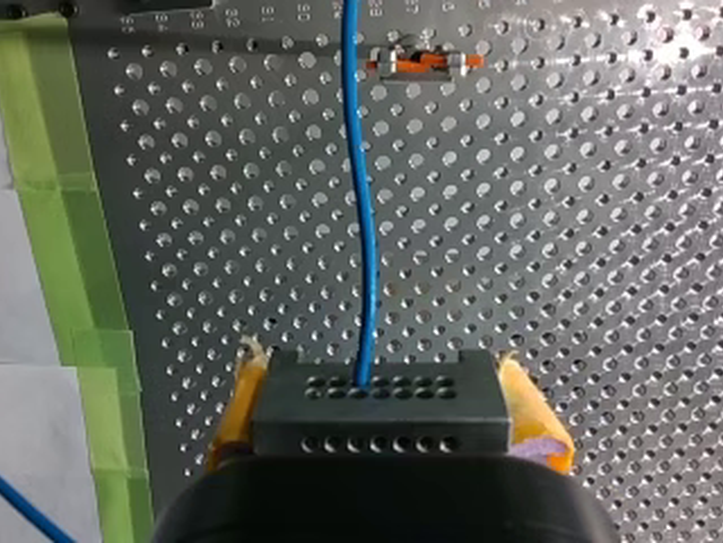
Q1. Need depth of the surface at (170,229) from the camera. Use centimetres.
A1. 42.6

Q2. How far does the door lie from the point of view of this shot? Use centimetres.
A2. no door visible

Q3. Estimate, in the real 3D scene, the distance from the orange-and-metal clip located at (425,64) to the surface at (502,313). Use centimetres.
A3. 23.0

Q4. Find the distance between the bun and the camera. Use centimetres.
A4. can't see any bun

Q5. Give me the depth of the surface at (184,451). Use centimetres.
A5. 47.7

